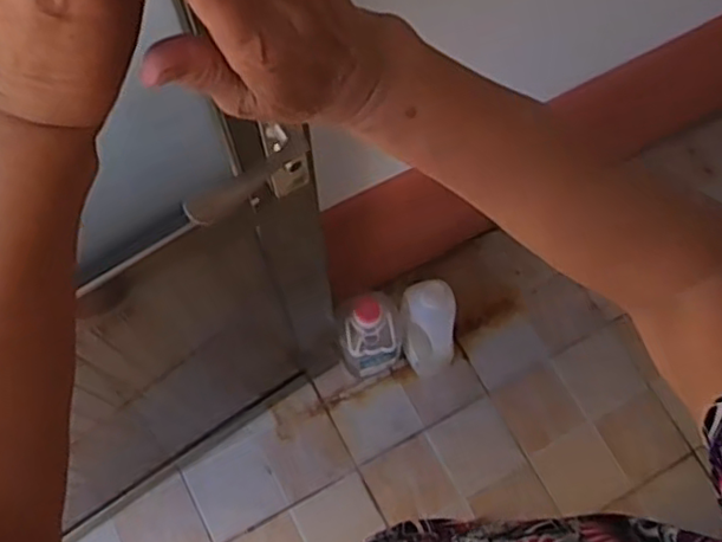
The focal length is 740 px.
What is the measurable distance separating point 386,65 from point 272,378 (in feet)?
4.11

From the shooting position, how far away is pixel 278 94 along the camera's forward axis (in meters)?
0.31

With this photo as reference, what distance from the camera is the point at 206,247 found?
1.50 meters

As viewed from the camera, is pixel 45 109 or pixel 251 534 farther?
pixel 251 534

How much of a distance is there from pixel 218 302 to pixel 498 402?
619mm

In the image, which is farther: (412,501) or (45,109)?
(412,501)

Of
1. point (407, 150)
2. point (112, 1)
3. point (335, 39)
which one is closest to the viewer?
point (112, 1)

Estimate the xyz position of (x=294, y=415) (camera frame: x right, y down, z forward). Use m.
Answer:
(-0.133, 0.291, 1.481)

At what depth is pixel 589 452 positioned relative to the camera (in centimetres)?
149.5

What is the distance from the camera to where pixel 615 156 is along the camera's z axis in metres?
0.38

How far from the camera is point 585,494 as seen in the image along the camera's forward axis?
1490mm

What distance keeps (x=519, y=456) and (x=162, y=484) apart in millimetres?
698

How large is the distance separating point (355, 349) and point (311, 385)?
0.767ft

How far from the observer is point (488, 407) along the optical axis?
148.2 cm

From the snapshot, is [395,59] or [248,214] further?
[248,214]

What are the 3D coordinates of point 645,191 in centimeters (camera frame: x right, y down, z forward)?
(14.9, -4.2, 38.0)

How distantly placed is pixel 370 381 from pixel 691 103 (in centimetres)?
95.6

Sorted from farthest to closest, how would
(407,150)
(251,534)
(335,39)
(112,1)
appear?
1. (251,534)
2. (407,150)
3. (335,39)
4. (112,1)

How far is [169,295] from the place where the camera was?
151.8cm

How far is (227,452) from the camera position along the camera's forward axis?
1458mm

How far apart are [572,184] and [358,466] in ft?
3.81

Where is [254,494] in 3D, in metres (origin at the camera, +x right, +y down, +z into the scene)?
(-0.207, 0.434, 1.439)

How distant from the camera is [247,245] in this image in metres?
1.49
